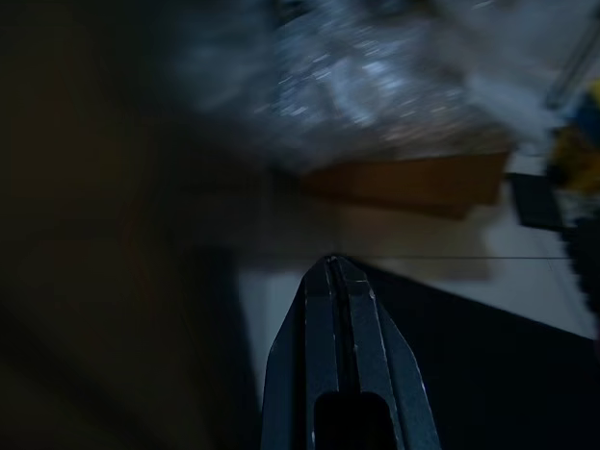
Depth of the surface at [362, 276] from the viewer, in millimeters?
91
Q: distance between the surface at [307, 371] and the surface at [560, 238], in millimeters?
1151
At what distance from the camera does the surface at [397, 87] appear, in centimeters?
74.1
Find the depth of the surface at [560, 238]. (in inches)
39.4
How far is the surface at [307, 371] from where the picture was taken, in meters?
0.070
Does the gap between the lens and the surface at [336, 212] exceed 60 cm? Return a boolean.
true
